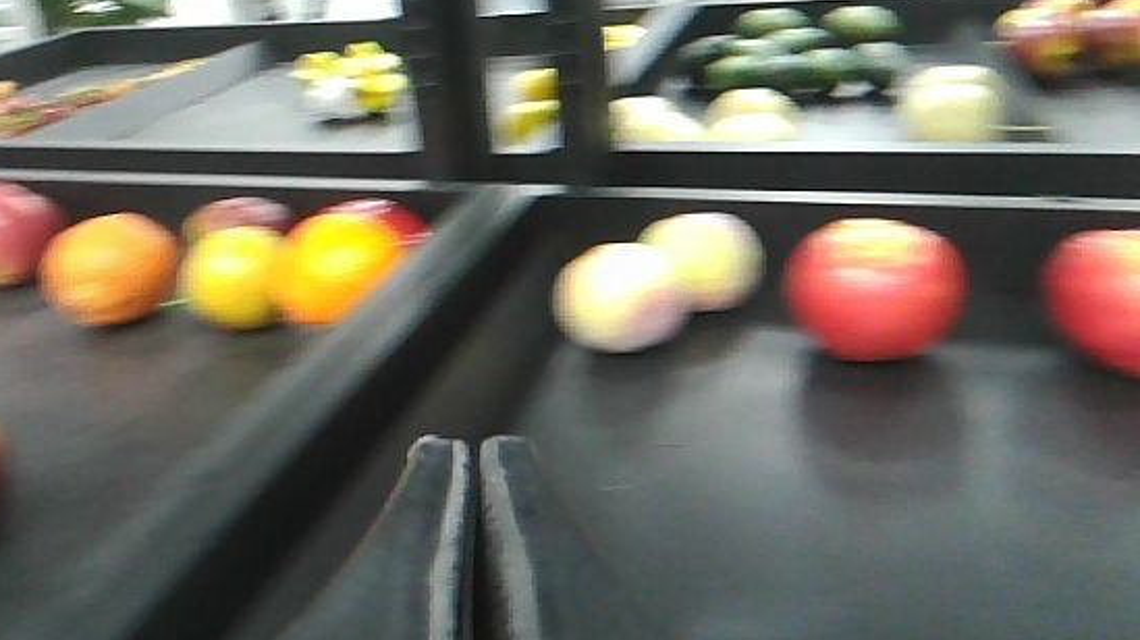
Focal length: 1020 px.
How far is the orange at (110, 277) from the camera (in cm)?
85.0
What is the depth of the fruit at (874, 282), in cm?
68.7
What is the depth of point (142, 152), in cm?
114.3
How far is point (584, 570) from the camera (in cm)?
8.8
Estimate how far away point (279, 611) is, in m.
0.49
